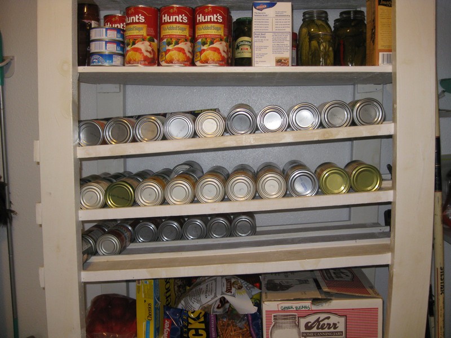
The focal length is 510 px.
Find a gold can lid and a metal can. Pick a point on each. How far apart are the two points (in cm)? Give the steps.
Gold can lid: at (335, 181), depth ≈ 127.7 cm
Metal can: at (212, 35), depth ≈ 122.2 cm
Offset across the image ≈ 46.8 cm
Depth offset = 127.7 − 122.2 = 5.5 cm
Straight-line distance = √(offset across the image² + depth offset²) = √(46.8² + 5.5²) = 47.1 cm
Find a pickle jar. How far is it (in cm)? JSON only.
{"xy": [350, 39], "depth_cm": 132.9}
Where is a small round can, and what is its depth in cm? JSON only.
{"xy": [367, 111], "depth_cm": 126.2}
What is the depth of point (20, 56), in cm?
154.4
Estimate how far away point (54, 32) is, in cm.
117.4
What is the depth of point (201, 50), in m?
1.23
